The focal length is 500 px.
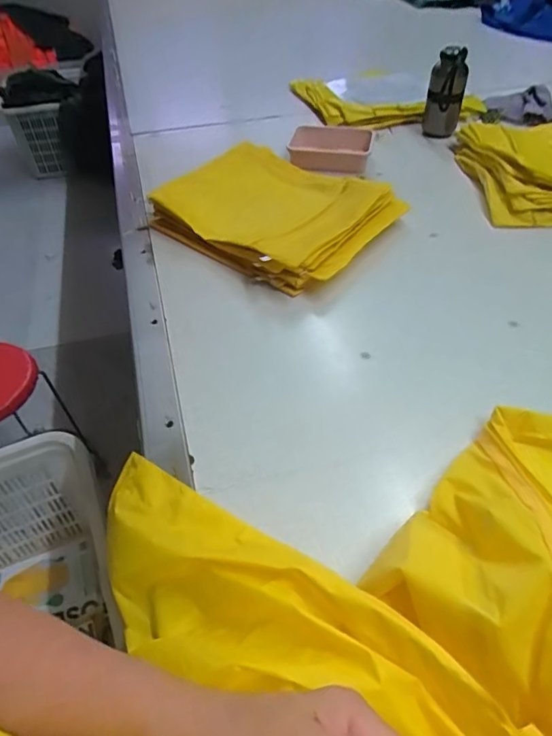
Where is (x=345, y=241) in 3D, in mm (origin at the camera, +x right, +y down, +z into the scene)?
(112, -204, 802)

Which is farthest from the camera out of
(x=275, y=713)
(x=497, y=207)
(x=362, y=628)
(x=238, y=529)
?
(x=497, y=207)

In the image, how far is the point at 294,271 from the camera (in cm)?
73.9

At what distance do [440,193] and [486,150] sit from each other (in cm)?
17.3

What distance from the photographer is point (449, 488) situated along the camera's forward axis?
49.7cm

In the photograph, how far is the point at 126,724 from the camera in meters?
0.235

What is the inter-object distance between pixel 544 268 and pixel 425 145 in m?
0.517

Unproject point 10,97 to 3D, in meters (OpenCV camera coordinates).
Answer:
(-1.143, -1.163, 2.144)

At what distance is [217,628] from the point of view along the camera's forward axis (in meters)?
0.429

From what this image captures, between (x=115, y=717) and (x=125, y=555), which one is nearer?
(x=115, y=717)

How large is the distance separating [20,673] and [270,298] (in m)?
0.581

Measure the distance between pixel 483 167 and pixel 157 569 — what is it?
3.077 feet

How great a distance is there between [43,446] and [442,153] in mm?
1095

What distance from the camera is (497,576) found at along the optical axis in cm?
38.8

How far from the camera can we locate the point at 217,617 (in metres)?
0.431

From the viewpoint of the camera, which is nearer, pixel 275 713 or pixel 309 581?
pixel 275 713

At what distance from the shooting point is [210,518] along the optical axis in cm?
49.0

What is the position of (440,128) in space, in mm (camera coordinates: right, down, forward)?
(373, -545, 1132)

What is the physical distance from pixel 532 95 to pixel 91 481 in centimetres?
142.1

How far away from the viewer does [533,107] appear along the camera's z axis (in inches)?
48.37

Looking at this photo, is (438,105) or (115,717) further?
(438,105)

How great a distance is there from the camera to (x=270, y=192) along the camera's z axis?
3.109ft

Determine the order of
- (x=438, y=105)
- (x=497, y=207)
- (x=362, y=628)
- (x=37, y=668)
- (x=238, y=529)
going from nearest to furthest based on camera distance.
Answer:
(x=37, y=668) < (x=362, y=628) < (x=238, y=529) < (x=497, y=207) < (x=438, y=105)
